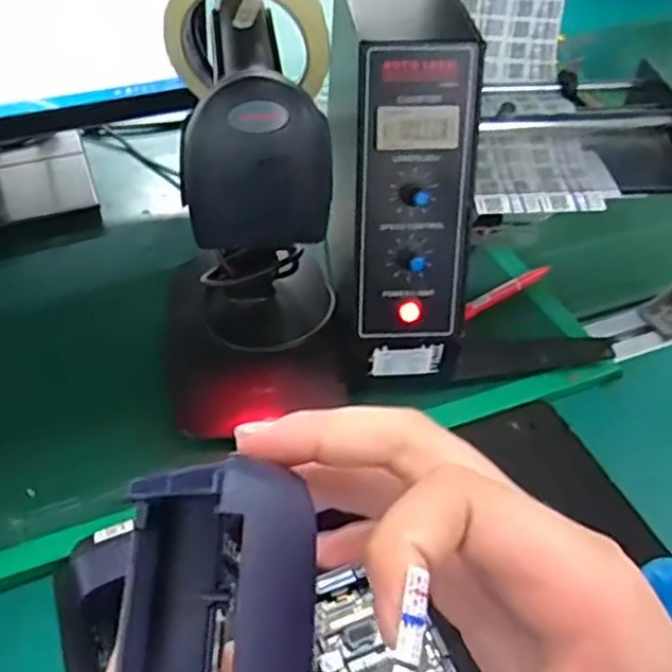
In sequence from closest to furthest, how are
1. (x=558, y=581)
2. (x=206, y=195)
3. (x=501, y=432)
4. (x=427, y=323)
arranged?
(x=558, y=581) < (x=206, y=195) < (x=427, y=323) < (x=501, y=432)

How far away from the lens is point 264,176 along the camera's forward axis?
0.311 meters

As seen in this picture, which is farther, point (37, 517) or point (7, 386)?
point (7, 386)

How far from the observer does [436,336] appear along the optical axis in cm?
45.5

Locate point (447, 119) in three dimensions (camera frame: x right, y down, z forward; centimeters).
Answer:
(6.4, -12.6, 39.9)

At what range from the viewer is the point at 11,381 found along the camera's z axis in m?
0.490

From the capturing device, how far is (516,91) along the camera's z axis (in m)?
0.479

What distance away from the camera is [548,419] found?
50.4cm

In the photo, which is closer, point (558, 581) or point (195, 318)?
point (558, 581)

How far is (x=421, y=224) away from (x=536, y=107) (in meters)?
0.122

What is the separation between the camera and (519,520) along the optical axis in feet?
0.496

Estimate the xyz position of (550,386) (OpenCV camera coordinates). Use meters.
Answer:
(0.157, 0.036, 0.523)

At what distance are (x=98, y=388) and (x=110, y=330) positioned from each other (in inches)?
2.03

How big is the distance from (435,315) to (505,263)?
181 mm

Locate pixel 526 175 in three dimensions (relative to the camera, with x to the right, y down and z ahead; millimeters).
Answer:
(120, -102, 442)

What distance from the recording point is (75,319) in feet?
1.728

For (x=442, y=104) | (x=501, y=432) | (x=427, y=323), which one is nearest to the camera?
(x=442, y=104)

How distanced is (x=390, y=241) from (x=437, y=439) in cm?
26.8

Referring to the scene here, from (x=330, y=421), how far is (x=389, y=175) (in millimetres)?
269

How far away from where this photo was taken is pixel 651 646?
0.151 m

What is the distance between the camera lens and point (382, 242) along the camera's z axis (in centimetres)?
43.0

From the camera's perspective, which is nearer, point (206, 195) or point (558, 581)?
point (558, 581)

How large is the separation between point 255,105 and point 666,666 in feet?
0.803
